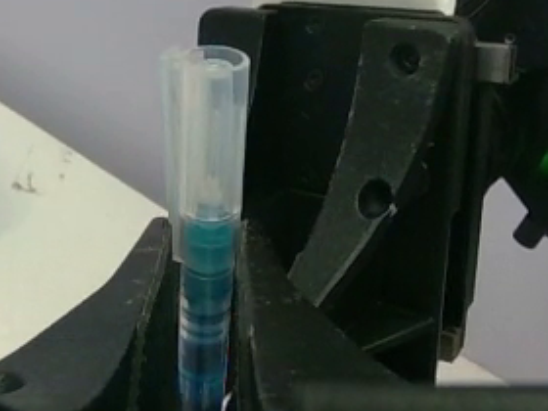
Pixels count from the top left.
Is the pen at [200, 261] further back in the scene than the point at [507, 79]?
Nope.
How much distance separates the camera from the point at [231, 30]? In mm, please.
197mm.
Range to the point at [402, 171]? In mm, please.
171mm.
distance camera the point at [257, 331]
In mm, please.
94mm.
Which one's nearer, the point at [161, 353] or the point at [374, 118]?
The point at [161, 353].
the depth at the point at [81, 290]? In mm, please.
679mm.
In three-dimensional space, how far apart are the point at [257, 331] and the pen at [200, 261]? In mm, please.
43mm.
